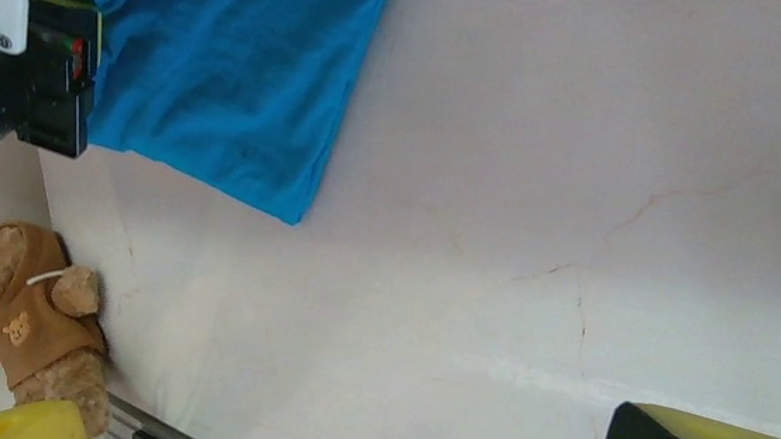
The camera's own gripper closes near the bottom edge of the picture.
100 millimeters forward along the gripper axis — would that still leave it short of the teal shirt at (231, 50)? Return JSON. Answer: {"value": true}
Left or right: where is the teal shirt at (231, 50) relative to the jaws? Return JSON. Answer: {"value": "left"}
